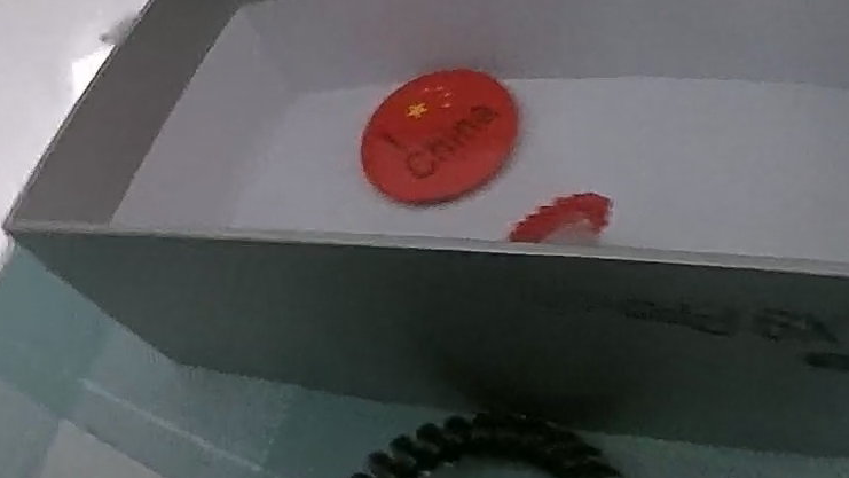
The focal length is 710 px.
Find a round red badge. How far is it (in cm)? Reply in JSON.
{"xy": [442, 154], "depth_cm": 17.0}
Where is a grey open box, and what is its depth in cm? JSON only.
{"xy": [586, 315], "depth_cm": 8.7}
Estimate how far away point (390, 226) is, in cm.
16.8
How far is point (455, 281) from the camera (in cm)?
8.7
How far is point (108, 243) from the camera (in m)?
0.106
